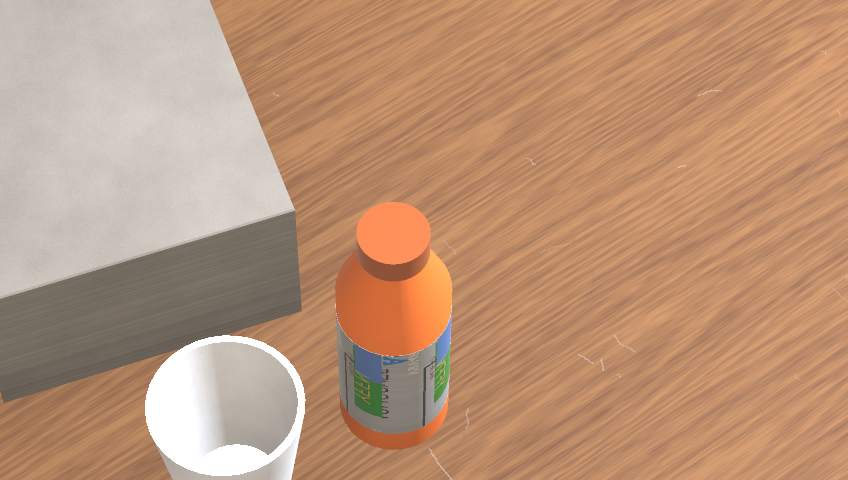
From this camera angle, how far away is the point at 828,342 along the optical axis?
109.4 centimetres

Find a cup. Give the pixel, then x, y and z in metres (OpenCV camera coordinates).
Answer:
(226, 411), at (-0.086, 0.075, 1.039)

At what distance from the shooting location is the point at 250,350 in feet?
3.294

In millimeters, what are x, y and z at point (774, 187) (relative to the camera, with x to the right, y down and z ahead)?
(168, -25, 1141)

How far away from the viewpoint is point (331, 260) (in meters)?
1.116

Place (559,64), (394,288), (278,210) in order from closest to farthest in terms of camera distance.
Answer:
(394,288) → (278,210) → (559,64)

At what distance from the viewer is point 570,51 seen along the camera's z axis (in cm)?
118.4

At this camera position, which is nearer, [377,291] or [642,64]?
[377,291]

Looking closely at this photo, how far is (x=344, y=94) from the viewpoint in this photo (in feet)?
3.833

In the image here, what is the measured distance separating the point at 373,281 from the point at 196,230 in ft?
0.320

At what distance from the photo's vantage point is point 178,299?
1.054 meters

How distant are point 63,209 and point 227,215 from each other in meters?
0.071

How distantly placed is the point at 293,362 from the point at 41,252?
0.135 meters

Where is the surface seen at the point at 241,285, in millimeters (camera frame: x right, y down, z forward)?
(-82, 20, 1063)

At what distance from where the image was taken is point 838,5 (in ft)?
3.942

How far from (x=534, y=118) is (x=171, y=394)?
256 millimetres

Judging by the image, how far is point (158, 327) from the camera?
106.7 cm

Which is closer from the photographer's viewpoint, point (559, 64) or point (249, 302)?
point (249, 302)
